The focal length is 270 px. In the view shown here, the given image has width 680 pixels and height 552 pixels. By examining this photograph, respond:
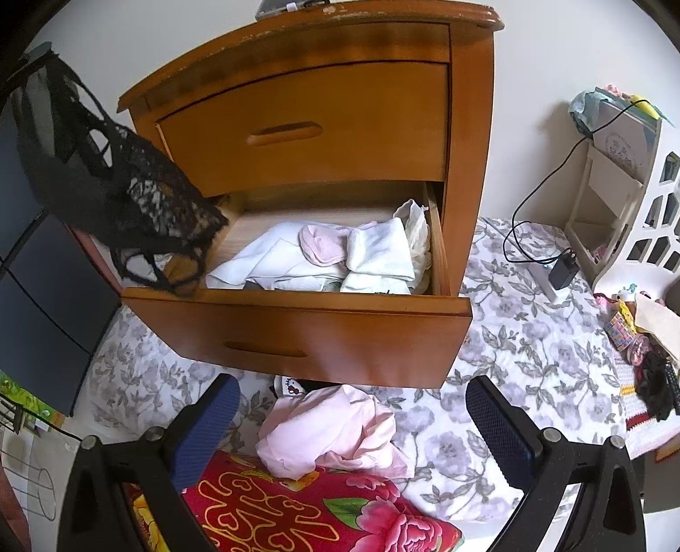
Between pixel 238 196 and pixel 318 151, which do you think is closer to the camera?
pixel 318 151

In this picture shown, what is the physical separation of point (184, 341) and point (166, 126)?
30.3 centimetres

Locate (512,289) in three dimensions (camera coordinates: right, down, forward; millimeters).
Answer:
(364, 23, 491)

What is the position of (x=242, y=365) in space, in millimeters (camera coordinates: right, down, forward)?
(-126, 112, 319)

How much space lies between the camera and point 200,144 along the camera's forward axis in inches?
12.22

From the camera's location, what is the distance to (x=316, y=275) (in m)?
0.310

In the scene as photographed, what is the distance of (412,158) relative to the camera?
11.40 inches

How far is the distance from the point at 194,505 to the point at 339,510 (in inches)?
5.61

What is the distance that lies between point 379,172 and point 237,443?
46.3cm

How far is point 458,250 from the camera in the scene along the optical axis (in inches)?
14.16

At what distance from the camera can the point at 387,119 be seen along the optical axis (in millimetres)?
260

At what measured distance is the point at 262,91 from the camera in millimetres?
252

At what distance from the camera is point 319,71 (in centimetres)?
23.0

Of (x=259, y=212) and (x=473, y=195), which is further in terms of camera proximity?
(x=259, y=212)

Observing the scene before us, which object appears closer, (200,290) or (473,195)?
(200,290)

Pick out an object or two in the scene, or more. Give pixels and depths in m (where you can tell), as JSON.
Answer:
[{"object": "red floral blanket", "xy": [310, 511], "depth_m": 0.175}, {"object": "white rack", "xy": [647, 205]}, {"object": "pink sock", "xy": [321, 245], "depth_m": 0.327}, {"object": "crumpled pink garment", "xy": [332, 432], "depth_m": 0.306}]

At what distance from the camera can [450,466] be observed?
297 millimetres

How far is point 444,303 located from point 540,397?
13.73 inches
